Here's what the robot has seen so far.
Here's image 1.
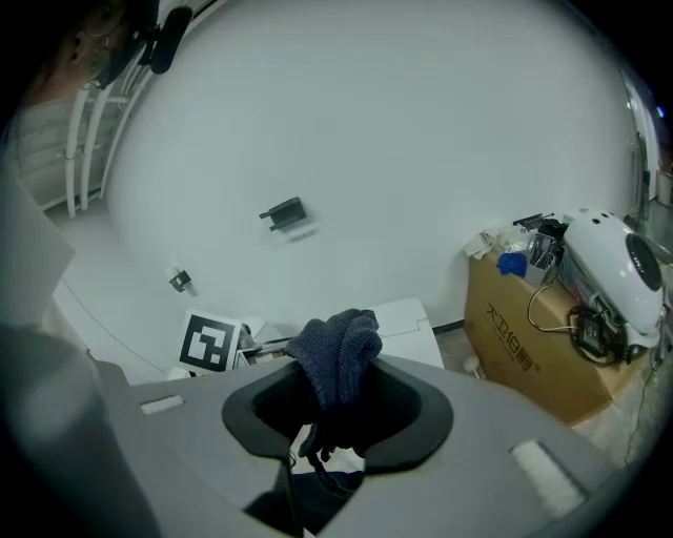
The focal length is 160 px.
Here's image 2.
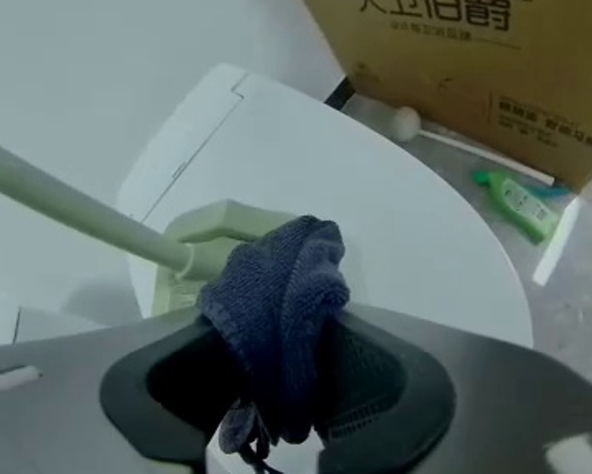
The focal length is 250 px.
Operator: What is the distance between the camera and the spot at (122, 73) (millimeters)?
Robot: Somewhere near 416 millimeters.
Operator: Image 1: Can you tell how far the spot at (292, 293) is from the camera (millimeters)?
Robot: 951 millimeters from the camera.
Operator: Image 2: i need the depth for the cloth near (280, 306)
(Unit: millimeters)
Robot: 97 millimeters.
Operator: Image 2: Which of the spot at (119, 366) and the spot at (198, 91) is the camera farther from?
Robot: The spot at (198, 91) is the farther one.
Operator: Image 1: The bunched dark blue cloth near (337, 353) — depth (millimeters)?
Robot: Looks like 89 millimeters.
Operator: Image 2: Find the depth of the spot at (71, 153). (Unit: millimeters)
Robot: Its depth is about 463 millimeters.
